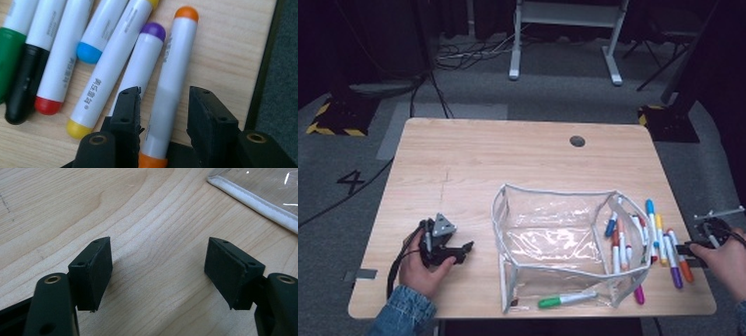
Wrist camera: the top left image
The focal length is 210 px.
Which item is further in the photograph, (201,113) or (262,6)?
(262,6)

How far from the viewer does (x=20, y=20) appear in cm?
12.8

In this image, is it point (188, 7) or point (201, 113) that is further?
point (188, 7)

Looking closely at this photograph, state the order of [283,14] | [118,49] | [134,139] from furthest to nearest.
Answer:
[283,14] > [118,49] > [134,139]

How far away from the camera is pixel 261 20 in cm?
13.9

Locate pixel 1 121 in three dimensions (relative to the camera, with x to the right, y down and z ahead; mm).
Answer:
(-95, 24, 134)

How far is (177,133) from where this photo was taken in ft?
0.43

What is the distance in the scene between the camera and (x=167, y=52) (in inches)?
5.03

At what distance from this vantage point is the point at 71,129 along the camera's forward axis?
4.79 inches

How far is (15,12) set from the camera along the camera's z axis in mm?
128

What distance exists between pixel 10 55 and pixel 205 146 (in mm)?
120

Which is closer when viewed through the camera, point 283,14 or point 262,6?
point 262,6

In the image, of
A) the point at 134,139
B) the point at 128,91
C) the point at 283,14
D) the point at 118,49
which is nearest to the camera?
the point at 134,139

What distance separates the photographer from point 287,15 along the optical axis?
79.9 cm

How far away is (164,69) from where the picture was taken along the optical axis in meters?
0.13

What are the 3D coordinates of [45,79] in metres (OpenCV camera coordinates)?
(-0.060, -0.003, 0.123)

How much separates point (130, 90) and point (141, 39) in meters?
0.04

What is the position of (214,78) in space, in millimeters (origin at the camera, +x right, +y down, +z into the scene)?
(42, -3, 135)

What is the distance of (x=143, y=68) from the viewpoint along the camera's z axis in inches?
4.93

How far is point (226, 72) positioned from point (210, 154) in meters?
0.08

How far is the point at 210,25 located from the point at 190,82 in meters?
0.04

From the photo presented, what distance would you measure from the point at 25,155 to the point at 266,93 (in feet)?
2.68

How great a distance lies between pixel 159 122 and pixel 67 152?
61 millimetres
